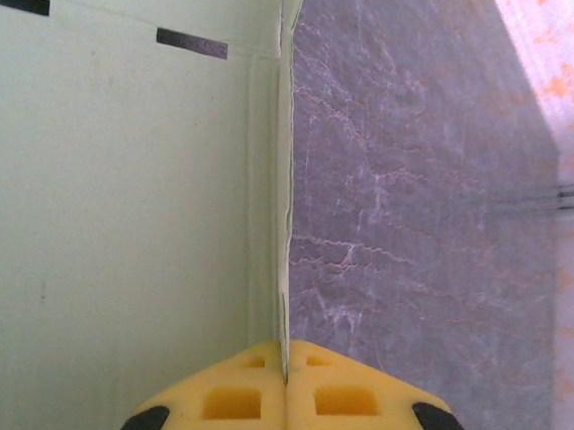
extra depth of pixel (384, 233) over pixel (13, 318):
11.7 cm.
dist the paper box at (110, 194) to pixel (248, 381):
6.6 cm.
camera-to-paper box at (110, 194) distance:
10.8 cm.
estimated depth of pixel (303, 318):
16.0 cm.
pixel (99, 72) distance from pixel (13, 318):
6.7 cm.
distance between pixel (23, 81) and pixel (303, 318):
12.2 cm.
